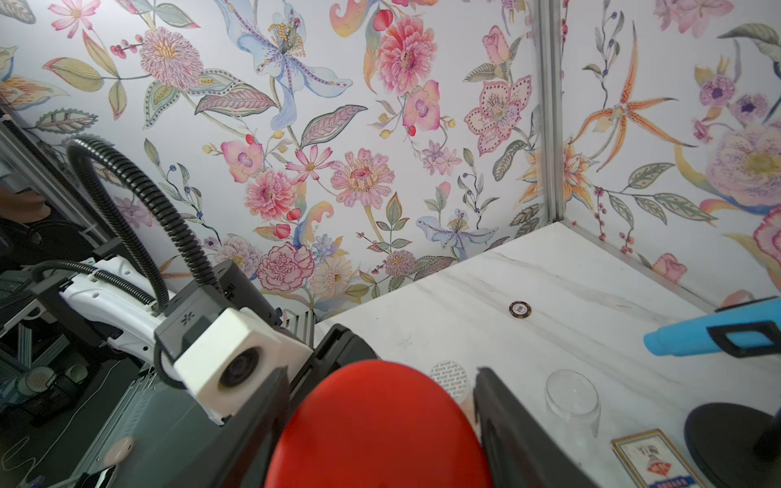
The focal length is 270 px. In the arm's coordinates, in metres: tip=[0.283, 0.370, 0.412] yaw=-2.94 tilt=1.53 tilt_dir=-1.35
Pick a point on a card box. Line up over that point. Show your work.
Card box: at (651, 460)
Going straight down, the gripper lands at: (383, 389)
Gap right in the image ≈ 0.212 m
Gap up in the image ≈ 0.108 m, ignoring height (the point only appears below the landing spot because of the viewpoint)
Image right, in the arm's axes = (cos(yaw), sin(yaw)) = (cos(-2.94), sin(-2.94)) = (-0.980, -0.200)
Image up, in the arm's axes = (-sin(yaw), cos(yaw)) = (0.200, -0.980)
Move = gap right × image right + gap up × image up = 0.212 × (-0.980, -0.200) + 0.108 × (0.200, -0.980) = (-0.186, -0.148) m
Target = tip + move = (0.283, 0.370) + (-0.186, -0.148) = (0.097, 0.222) m
Distance to move = √((-0.186)² + (-0.148)²) = 0.238 m
Lined up already (within 0.02 m)? 0.238 ≥ 0.02, so no
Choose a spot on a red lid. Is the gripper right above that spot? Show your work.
Red lid: at (380, 431)
Going straight down, the gripper lands at: (383, 389)
Gap right in the image ≈ 0.000 m
Gap up in the image ≈ -0.014 m
Image right, in the arm's axes = (cos(yaw), sin(yaw)) = (cos(-2.94), sin(-2.94)) = (-0.980, -0.200)
Image up, in the arm's axes = (-sin(yaw), cos(yaw)) = (0.200, -0.980)
Move = gap right × image right + gap up × image up = 0.000 × (-0.980, -0.200) + (-0.014) × (0.200, -0.980) = (-0.003, 0.014) m
Target = tip + move = (0.283, 0.370) + (-0.003, 0.014) = (0.280, 0.384) m
Distance to move = √((-0.003)² + 0.014²) = 0.014 m
Lined up (within 0.02 m)? 0.014 < 0.02, so yes
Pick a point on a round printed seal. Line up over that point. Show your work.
Round printed seal: at (450, 375)
Going straight down, the gripper lands at: (383, 389)
Gap right in the image ≈ 0.007 m
Gap up in the image ≈ 0.188 m
Image right, in the arm's axes = (cos(yaw), sin(yaw)) = (cos(-2.94), sin(-2.94)) = (-0.980, -0.200)
Image up, in the arm's axes = (-sin(yaw), cos(yaw)) = (0.200, -0.980)
Move = gap right × image right + gap up × image up = 0.007 × (-0.980, -0.200) + 0.188 × (0.200, -0.980) = (0.031, -0.186) m
Target = tip + move = (0.283, 0.370) + (0.031, -0.186) = (0.314, 0.184) m
Distance to move = √(0.031² + (-0.186)²) = 0.189 m
Lined up already (within 0.02 m)? 0.189 ≥ 0.02, so no
